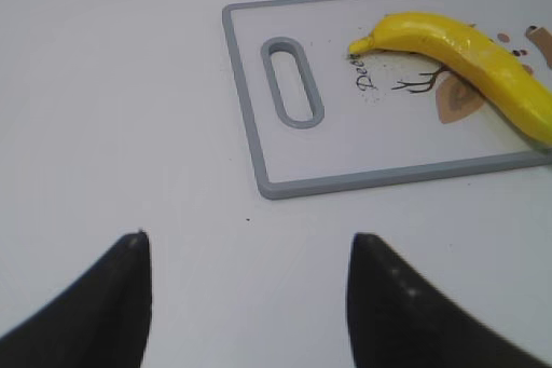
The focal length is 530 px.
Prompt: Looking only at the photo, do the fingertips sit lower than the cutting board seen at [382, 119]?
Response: Yes

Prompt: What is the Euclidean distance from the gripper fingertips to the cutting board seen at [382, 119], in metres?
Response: Roughly 0.341 metres

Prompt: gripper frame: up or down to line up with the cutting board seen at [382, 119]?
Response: Down

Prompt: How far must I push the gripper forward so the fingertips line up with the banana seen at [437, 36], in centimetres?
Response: Roughly 36.1 centimetres

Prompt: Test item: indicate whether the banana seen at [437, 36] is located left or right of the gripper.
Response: Right

